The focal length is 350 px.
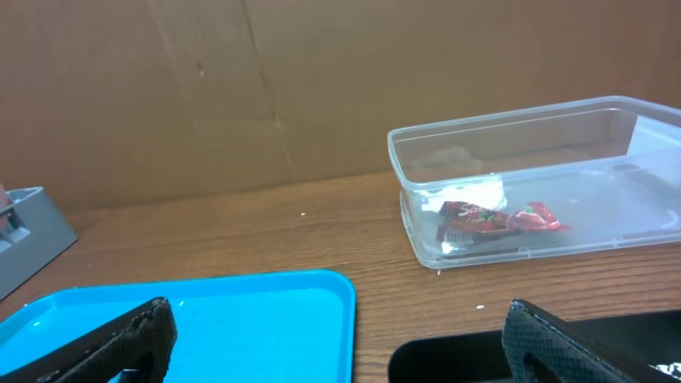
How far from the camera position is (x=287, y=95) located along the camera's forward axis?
58.2 centimetres

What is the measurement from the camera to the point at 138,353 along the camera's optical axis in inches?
3.10

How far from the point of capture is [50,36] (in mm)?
560

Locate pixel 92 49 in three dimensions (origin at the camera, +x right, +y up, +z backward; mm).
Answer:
(-407, 233, -565)

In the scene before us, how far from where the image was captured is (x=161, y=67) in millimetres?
573

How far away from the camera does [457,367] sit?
25.3 cm

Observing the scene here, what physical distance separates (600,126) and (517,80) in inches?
5.58

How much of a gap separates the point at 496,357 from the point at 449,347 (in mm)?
36

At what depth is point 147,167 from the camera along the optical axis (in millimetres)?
664

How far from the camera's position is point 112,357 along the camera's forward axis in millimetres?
70

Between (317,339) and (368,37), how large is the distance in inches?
17.21

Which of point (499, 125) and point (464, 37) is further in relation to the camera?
point (464, 37)

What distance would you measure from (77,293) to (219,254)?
0.575 ft

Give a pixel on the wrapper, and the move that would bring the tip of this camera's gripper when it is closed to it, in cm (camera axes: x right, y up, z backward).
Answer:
[490,218], offset (15.3, 0.6, -25.1)

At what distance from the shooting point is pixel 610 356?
0.06m

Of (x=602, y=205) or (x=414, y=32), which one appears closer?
(x=602, y=205)

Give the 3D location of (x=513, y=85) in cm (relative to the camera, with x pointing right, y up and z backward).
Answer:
(28.4, 16.8, -55.3)
